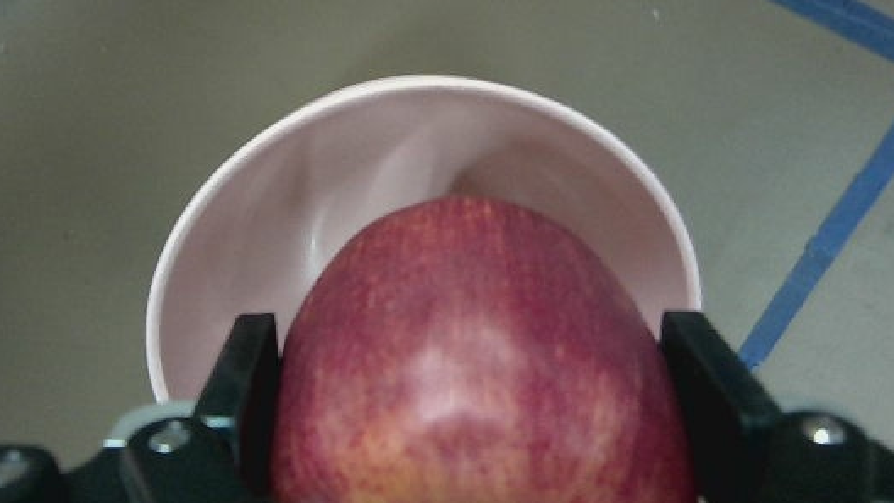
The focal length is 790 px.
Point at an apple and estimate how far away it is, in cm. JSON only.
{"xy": [476, 412], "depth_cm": 11.2}
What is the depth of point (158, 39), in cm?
19.8
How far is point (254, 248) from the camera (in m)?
0.20
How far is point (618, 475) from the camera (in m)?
0.11
